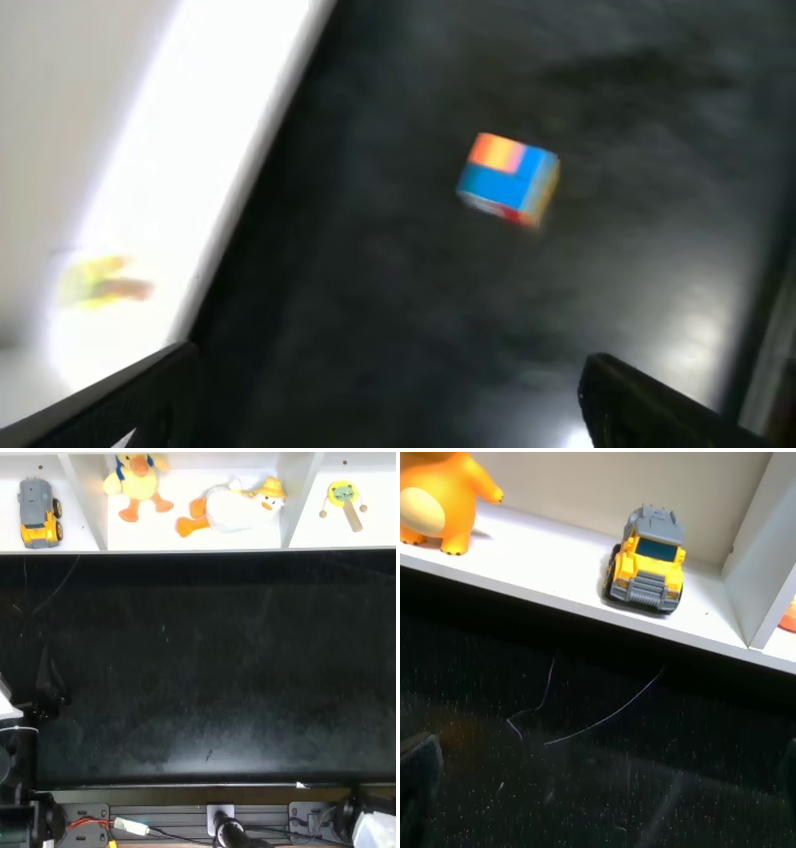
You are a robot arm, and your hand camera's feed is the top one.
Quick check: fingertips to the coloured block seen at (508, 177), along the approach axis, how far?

approx. 8.7 inches

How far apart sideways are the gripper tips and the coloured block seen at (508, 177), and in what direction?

3.2 inches right

